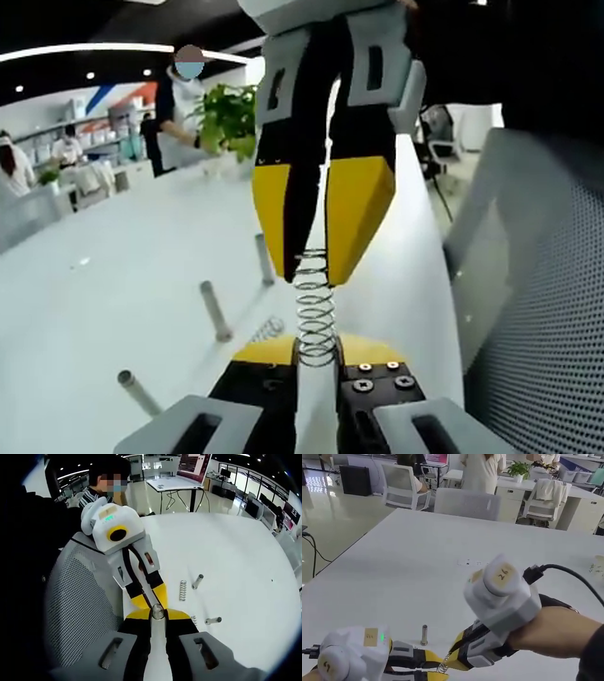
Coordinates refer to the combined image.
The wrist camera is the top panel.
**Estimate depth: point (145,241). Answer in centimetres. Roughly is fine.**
It's about 46 centimetres away.

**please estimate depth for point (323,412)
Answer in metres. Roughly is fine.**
It's about 0.15 metres away.

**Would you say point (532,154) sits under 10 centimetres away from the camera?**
Nope

